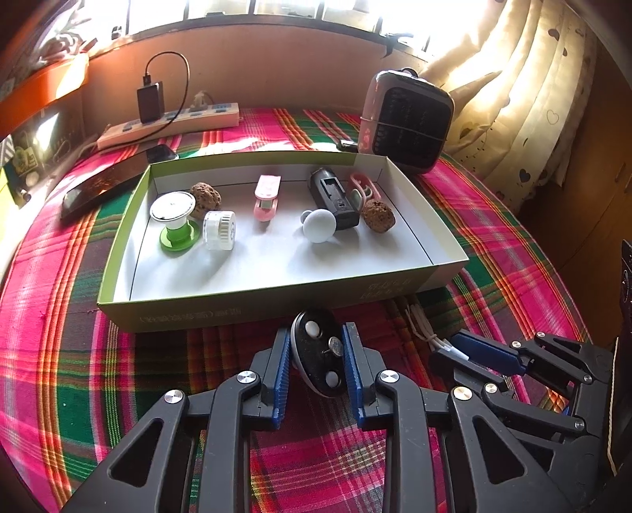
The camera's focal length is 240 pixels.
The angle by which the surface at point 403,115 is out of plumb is 7 deg.
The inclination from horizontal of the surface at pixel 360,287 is 89 deg.
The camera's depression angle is 48 deg.
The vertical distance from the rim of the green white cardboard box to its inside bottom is 1.4 inches.
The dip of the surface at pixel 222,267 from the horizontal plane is 1 deg.
